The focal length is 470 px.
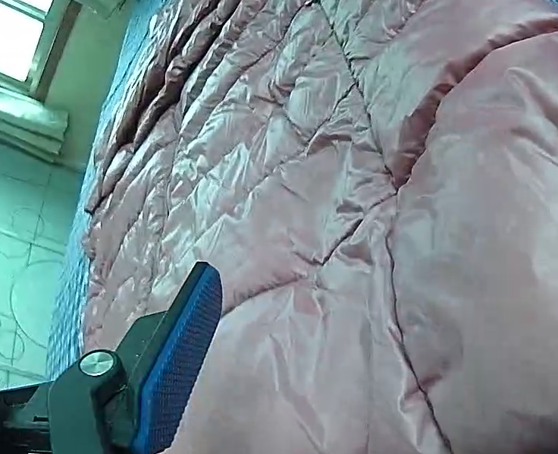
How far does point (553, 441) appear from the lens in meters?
0.063

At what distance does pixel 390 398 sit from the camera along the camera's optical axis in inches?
3.74

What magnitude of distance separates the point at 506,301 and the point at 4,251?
2744 mm

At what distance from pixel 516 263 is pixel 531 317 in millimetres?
11

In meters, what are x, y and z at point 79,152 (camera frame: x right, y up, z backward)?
(-1.287, 0.428, -2.770)

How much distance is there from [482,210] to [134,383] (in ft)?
0.249

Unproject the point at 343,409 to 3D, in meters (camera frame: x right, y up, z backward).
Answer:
(0.014, -0.044, -0.106)

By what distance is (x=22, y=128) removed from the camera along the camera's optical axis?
8.071ft

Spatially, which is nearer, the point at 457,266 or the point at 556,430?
the point at 556,430

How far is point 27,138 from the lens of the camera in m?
2.507

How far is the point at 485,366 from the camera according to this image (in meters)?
0.076

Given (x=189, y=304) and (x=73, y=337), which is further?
(x=73, y=337)

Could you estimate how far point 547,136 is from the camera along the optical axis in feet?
0.282

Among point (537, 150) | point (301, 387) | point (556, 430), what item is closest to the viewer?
point (556, 430)

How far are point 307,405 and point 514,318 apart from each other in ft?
0.198

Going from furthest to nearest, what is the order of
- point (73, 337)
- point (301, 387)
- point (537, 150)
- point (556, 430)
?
point (73, 337) → point (301, 387) → point (537, 150) → point (556, 430)

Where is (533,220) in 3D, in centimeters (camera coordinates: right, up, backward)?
(4.8, 0.0, -7.9)

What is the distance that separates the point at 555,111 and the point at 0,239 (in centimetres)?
278.4

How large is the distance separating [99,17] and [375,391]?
2.424 meters

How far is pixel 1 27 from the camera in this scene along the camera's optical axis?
2.183 m

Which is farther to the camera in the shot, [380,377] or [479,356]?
[380,377]

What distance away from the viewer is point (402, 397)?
92 mm

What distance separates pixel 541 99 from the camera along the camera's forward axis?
0.092 m
